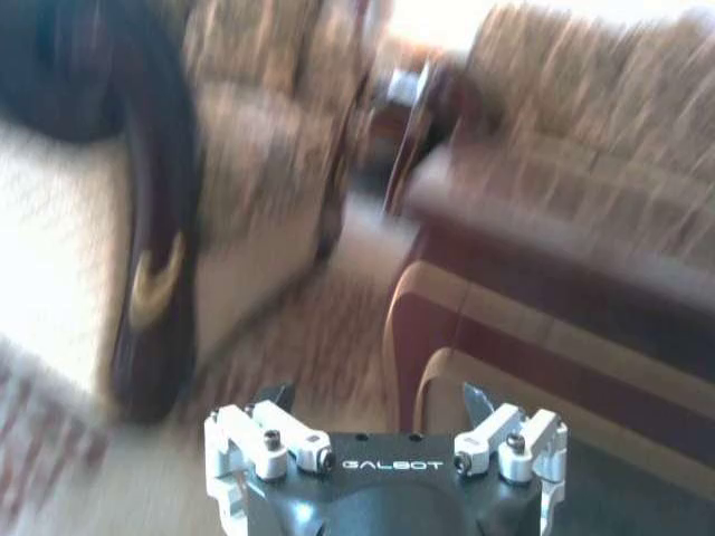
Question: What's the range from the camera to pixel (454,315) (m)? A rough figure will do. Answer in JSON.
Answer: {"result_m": 0.58}

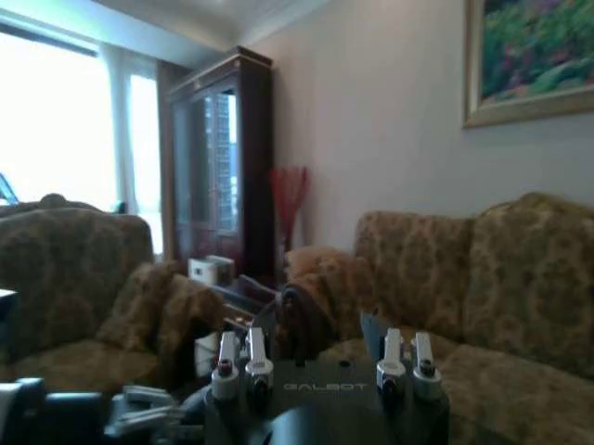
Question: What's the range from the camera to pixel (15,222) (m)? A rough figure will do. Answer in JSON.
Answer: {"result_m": 1.56}

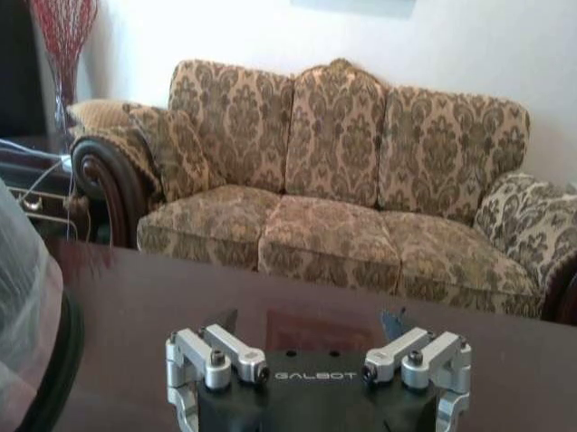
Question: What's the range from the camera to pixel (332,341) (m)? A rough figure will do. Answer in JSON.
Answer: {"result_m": 0.61}

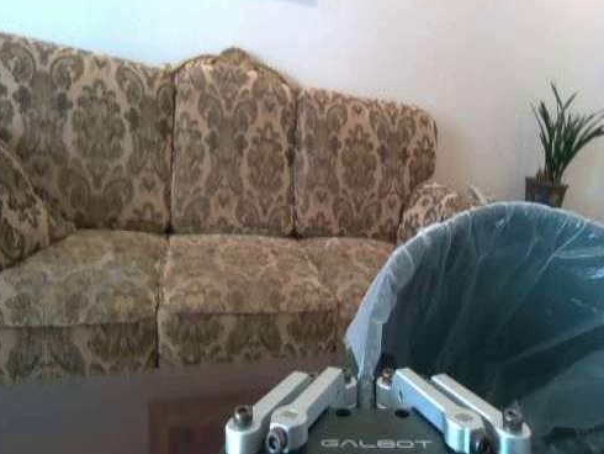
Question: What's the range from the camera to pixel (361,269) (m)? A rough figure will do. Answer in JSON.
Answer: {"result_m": 1.57}

